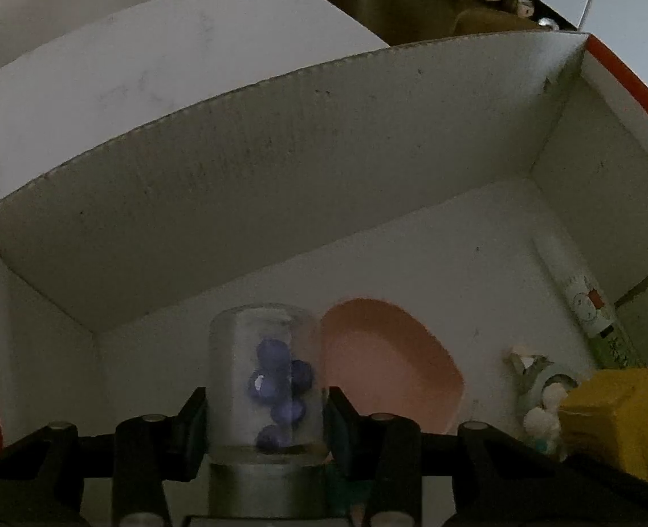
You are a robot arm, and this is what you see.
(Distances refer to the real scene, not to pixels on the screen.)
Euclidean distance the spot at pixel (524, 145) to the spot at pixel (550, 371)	0.121 m
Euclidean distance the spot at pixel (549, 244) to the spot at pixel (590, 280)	0.031 m
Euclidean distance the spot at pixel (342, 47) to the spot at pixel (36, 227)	0.268 m
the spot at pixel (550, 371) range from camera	0.160 m
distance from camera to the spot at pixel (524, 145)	0.210 m
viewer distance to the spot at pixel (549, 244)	0.209 m
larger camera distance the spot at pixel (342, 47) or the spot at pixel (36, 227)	the spot at pixel (342, 47)
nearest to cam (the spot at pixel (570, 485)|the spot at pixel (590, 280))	the spot at pixel (570, 485)
